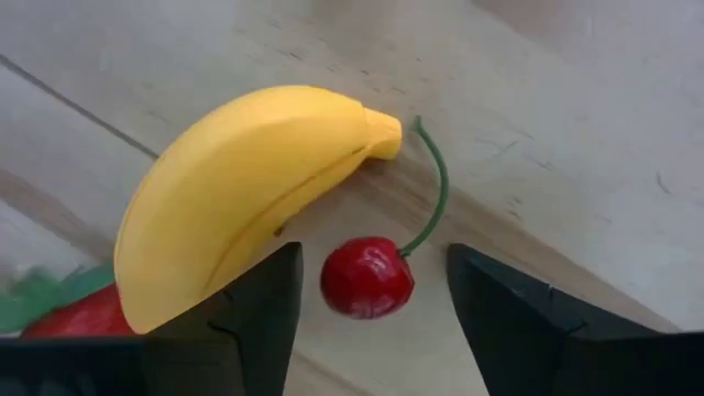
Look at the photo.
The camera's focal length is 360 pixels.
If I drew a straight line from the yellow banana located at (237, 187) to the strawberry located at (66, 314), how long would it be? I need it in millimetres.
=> 72 mm
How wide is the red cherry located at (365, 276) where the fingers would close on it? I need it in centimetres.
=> 2.4 cm
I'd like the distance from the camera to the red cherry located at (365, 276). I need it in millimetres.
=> 91 mm
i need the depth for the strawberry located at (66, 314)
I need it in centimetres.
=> 10.3 cm
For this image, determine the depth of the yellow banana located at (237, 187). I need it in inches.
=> 3.1 in
